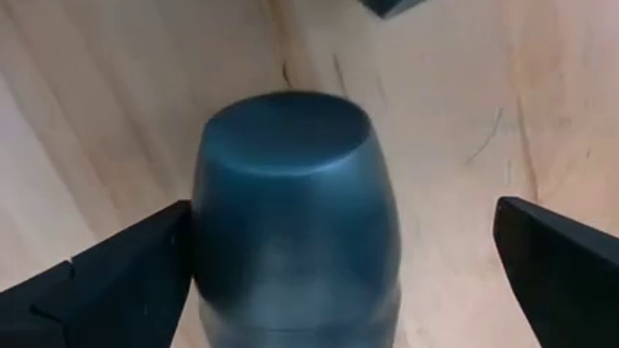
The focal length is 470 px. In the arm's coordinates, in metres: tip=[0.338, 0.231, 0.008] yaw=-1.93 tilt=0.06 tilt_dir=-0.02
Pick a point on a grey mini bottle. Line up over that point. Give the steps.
Grey mini bottle: pixel (295, 241)
Spot straight below the gripper: (359, 225)
Gap right in the picture ~ -0.013 m
Gap up in the picture ~ 0.009 m, after correcting for the viewing angle (in raw pixels, the point is below the landing spot)
Picture right, in the arm's axes = (cos(yaw), sin(yaw)) = (cos(-1.93), sin(-1.93)) = (-0.352, -0.936)
Picture up, in the arm's axes = (-sin(yaw), cos(yaw)) = (0.936, -0.352)
Move = gap right * picture right + gap up * picture up = -0.013 * (-0.352, -0.936) + 0.009 * (0.936, -0.352) = (0.013, 0.009) m
Target = tip + move = (0.338, 0.231) + (0.013, 0.009) = (0.351, 0.240) m
Distance to move = sqrt(0.013**2 + 0.009**2) = 0.016 m
Lined up before the move (within 0.02 m)? 0.016 < 0.02, so yes
